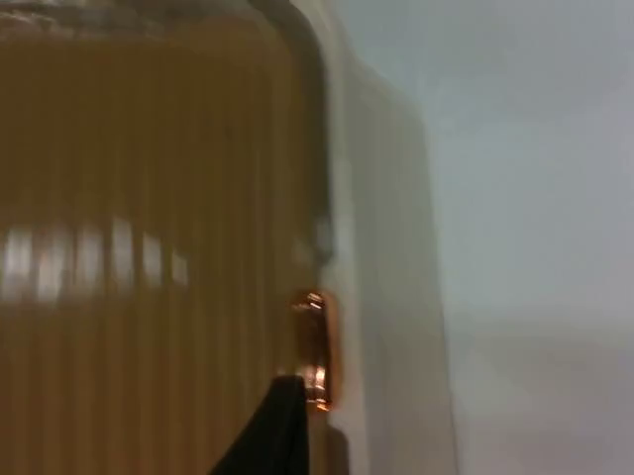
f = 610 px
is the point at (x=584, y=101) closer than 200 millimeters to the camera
no
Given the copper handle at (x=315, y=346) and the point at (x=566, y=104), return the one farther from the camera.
the point at (x=566, y=104)
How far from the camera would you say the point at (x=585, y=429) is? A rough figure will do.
296 millimeters
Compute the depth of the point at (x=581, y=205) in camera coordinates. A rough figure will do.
306 millimeters
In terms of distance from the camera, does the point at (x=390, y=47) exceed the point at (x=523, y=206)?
yes
